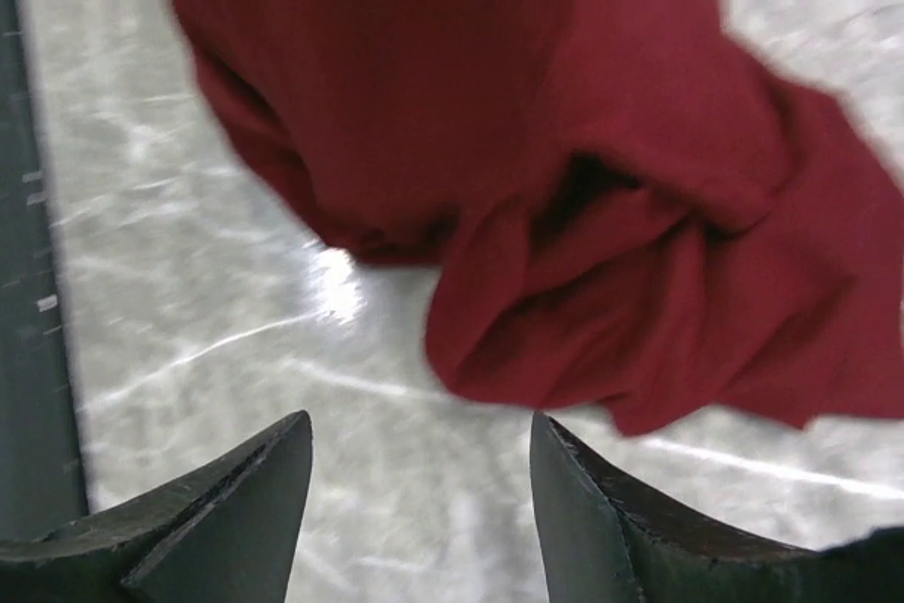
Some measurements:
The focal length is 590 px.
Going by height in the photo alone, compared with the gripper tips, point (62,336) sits higher.
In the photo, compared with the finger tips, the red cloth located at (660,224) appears higher.
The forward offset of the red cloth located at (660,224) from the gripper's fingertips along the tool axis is 88 millimetres.
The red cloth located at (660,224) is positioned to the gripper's right.
